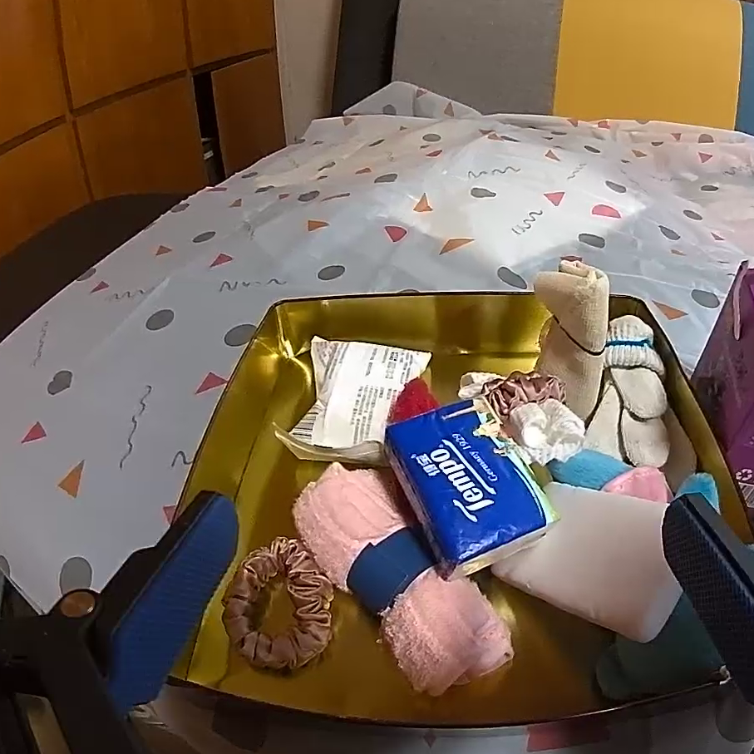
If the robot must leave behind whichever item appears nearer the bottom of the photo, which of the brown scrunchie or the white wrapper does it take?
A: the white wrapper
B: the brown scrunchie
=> A
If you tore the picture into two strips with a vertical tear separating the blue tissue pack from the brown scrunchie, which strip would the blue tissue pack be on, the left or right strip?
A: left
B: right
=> B
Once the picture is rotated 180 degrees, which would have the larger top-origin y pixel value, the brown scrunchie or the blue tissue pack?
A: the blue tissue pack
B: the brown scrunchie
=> A
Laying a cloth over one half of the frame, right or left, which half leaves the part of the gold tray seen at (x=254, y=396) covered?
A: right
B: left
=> B
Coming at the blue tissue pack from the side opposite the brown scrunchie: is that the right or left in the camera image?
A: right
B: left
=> A
